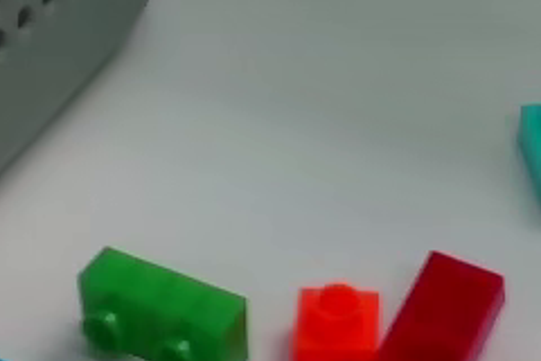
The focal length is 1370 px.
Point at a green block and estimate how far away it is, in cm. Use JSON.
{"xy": [152, 314], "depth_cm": 25.2}
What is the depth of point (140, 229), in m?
0.293
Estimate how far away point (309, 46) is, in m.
0.354
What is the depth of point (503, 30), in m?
0.362
